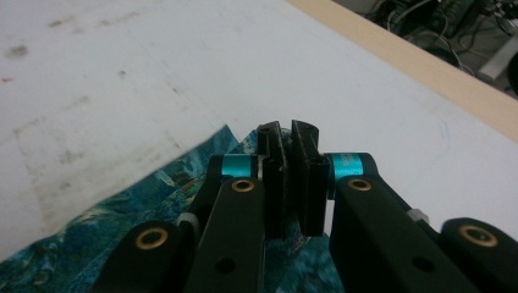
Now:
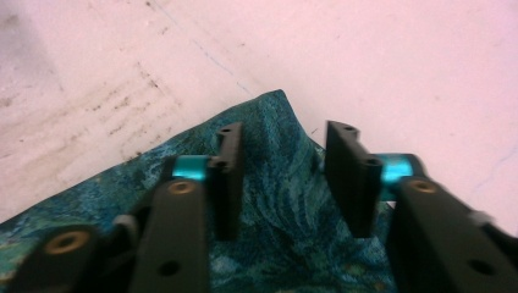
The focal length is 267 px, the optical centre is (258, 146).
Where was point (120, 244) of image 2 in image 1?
on the gripper
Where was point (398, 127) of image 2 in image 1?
hidden
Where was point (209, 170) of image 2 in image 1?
on the gripper
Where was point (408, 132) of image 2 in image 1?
hidden
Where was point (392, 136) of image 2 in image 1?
hidden
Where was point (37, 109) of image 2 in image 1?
[100, 160]
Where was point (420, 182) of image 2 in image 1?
on the gripper
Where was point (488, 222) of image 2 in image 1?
on the gripper
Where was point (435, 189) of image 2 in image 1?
on the gripper
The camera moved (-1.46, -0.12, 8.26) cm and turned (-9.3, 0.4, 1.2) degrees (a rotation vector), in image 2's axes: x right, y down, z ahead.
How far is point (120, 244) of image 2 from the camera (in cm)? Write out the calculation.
Same point in image 1: it moves with the camera, so can't triangulate
Depth ≈ 5.8 cm
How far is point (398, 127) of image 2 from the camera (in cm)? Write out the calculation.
Same point in image 1: hidden, so can't triangulate
Depth ≈ 14.3 cm
